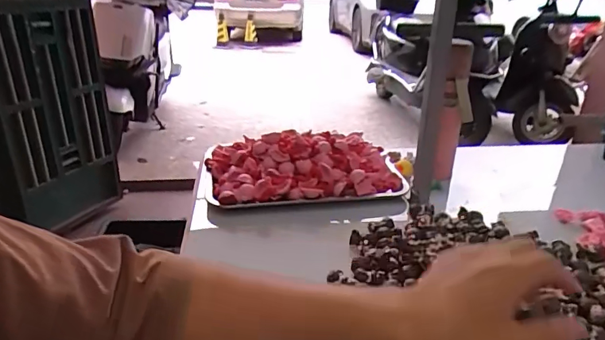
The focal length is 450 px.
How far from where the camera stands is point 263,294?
362mm

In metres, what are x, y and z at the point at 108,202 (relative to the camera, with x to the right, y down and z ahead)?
(-0.934, 0.156, 2.152)

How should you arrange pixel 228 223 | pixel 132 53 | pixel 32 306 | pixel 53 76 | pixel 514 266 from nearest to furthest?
pixel 32 306
pixel 514 266
pixel 228 223
pixel 53 76
pixel 132 53

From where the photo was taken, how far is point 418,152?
741 mm

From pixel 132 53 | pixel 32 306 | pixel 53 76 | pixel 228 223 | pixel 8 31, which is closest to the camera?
pixel 32 306

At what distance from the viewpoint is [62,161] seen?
188.4 centimetres

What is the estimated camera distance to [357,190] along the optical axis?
29.48 inches

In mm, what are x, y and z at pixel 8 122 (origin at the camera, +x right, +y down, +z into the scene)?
(-1106, -178, 1679)

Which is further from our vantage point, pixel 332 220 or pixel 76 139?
pixel 76 139

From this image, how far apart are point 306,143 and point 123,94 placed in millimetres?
2116

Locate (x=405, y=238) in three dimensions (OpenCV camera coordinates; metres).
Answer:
(0.148, 0.098, 0.641)

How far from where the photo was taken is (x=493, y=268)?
0.34m

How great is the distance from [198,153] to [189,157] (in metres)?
0.08

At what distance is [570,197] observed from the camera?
1.00 metres

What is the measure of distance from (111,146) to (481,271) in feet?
6.85

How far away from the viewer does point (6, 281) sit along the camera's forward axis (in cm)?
27.7

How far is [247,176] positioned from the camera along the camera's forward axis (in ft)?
2.44

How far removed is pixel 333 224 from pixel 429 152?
20.4 centimetres

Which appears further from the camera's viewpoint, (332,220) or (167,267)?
(332,220)

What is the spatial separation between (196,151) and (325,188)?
6.850ft

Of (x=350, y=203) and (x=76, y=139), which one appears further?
(x=76, y=139)

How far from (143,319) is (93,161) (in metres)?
1.92

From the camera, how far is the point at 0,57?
156.1 cm
